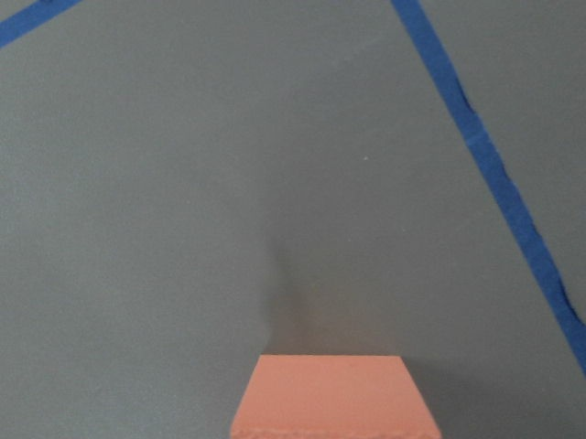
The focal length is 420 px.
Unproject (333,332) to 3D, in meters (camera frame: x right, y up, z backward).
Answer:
(0.018, -0.049, -0.189)

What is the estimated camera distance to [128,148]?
0.620 ft

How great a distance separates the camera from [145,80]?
0.614 ft

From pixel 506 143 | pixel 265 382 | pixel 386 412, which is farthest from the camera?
pixel 506 143

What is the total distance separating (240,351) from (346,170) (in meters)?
0.094

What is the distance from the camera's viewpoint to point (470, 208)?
18.3 cm

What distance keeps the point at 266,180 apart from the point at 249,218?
1.8 centimetres

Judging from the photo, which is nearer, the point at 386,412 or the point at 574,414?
the point at 386,412

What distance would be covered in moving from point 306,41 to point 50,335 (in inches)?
6.91

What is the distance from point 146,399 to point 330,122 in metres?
0.150

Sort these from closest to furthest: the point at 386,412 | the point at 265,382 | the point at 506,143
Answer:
the point at 386,412, the point at 265,382, the point at 506,143

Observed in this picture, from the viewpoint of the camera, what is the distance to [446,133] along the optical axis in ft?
0.596

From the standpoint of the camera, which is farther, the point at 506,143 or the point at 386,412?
the point at 506,143

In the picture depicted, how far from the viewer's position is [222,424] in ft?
0.633

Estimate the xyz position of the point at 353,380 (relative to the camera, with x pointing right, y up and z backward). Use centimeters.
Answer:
(2.3, -6.0, -16.0)

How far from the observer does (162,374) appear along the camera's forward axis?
193 millimetres

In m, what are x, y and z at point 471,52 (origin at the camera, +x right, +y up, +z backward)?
(0.075, 0.072, -0.180)

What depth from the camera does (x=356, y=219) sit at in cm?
18.6

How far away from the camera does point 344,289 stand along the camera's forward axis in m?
0.187

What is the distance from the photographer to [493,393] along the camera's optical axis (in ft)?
0.611

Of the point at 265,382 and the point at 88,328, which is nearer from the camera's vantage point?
the point at 265,382

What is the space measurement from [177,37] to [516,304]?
7.40 inches

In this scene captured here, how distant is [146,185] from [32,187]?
0.053m
